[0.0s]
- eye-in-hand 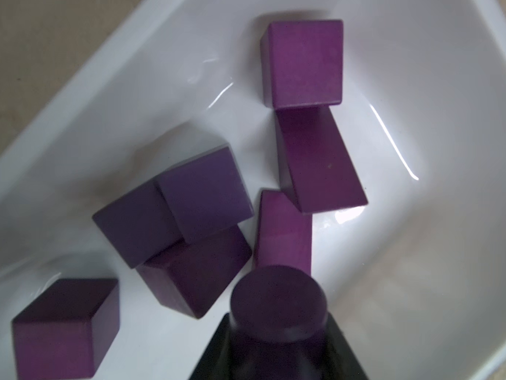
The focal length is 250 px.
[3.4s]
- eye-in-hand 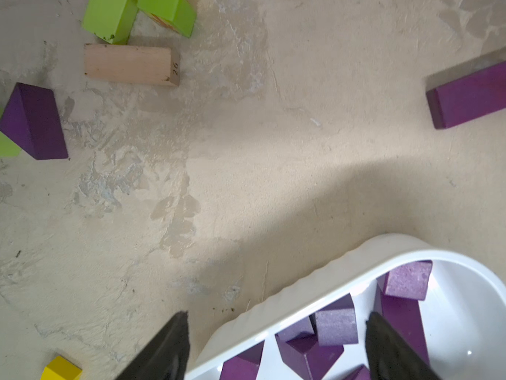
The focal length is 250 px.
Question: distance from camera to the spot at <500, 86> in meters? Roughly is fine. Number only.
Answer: 0.15

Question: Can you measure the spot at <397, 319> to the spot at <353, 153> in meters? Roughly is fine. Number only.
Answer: 0.12

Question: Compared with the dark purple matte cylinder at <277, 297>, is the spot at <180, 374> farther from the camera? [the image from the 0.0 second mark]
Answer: Yes

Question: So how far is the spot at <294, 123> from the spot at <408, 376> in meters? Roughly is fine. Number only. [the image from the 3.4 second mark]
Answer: 0.17

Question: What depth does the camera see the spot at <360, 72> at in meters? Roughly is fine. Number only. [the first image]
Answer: 0.12

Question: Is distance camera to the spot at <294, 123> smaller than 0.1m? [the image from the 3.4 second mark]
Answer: No

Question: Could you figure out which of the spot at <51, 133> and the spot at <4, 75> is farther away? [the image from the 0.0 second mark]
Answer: spot at <4, 75>

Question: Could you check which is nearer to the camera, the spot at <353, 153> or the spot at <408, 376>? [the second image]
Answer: spot at <408, 376>

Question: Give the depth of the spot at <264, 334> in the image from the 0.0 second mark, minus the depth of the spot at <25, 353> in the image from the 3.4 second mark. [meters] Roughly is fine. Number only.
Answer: -0.23

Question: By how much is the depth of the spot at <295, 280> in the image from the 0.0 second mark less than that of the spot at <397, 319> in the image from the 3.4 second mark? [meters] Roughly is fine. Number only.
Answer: 0.10

